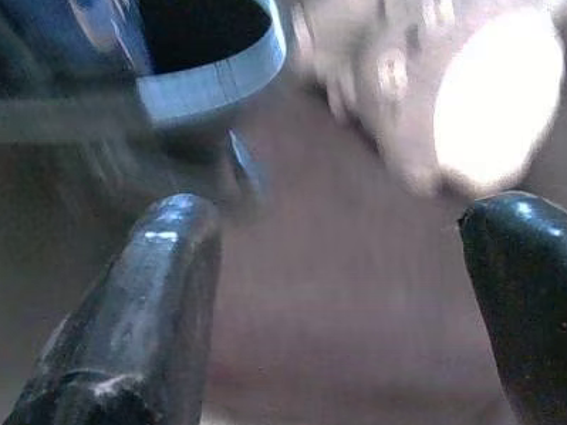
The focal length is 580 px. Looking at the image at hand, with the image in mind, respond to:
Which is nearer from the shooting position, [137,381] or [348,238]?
[137,381]

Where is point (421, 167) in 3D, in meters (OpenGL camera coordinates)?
(0.178, 0.058, -0.750)

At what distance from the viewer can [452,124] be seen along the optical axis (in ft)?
2.42

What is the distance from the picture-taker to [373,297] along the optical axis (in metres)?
0.64

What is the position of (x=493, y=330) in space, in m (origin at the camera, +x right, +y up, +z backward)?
(0.033, -0.019, -0.091)

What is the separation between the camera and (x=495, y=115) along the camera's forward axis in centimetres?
75.8

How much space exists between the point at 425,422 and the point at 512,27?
0.54m

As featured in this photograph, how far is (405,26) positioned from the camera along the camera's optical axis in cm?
77.6

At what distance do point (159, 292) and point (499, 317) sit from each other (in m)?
0.05

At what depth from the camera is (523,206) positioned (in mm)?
87

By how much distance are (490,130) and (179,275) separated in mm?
755

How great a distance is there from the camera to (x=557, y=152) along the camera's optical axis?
834 millimetres

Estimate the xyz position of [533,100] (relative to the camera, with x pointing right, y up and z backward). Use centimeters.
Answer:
(33.6, 15.1, -79.0)

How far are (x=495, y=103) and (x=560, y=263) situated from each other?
736mm

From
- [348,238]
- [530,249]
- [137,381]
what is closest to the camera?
[137,381]

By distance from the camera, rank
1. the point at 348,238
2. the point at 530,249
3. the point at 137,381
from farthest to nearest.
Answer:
the point at 348,238 → the point at 530,249 → the point at 137,381

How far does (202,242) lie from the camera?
0.08 m

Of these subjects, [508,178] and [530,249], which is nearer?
[530,249]

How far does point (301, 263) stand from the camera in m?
0.62

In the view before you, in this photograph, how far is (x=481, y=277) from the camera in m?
0.10

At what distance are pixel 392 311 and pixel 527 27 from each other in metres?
0.41

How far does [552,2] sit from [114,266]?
0.88 meters
